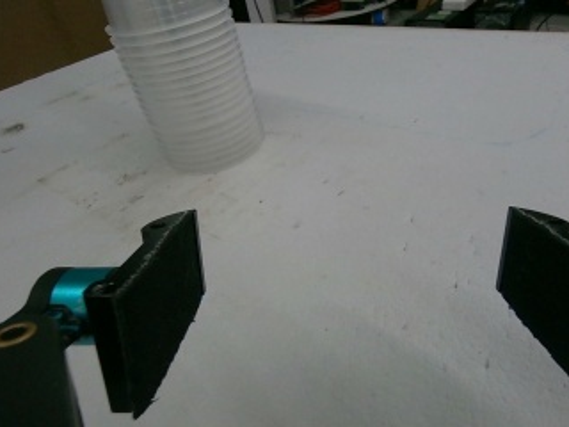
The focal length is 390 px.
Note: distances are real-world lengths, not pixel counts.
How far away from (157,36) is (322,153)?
0.366ft

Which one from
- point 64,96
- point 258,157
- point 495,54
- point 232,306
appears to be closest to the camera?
point 232,306

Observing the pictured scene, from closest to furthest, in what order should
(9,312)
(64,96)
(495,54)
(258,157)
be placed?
(9,312)
(258,157)
(495,54)
(64,96)

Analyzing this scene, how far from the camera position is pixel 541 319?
0.078 metres

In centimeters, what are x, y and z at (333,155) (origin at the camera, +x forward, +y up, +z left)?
(23.8, 3.6, -3.1)

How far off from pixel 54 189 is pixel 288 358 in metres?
0.220

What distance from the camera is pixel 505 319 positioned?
132 mm

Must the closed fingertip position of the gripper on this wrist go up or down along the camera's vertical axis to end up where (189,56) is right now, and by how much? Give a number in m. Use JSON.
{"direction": "up", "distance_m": 0.091}

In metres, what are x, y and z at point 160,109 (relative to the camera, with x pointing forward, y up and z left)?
(0.229, 0.060, 0.071)

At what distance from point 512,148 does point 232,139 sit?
0.164 m

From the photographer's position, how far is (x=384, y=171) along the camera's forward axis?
8.46 inches

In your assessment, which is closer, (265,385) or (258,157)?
(265,385)

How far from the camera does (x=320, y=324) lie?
0.481 feet

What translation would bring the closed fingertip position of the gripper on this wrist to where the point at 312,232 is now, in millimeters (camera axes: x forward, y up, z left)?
(76, -3, 2)

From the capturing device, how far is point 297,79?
35.0cm

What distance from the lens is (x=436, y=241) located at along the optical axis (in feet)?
0.549

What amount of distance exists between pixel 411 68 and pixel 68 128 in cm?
31.1

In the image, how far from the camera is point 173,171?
261 mm

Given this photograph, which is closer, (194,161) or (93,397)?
(93,397)

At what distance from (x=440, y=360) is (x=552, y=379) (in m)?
0.033

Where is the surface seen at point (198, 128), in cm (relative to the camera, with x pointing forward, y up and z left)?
(23.2, 5.0, 5.1)

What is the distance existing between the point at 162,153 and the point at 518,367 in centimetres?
25.0

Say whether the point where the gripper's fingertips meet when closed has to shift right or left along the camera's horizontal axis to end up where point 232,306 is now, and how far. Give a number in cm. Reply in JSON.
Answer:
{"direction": "left", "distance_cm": 3.8}

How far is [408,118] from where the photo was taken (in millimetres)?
256

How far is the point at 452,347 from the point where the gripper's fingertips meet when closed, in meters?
0.059

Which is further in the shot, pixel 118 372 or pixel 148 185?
pixel 148 185

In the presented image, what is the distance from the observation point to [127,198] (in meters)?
0.246
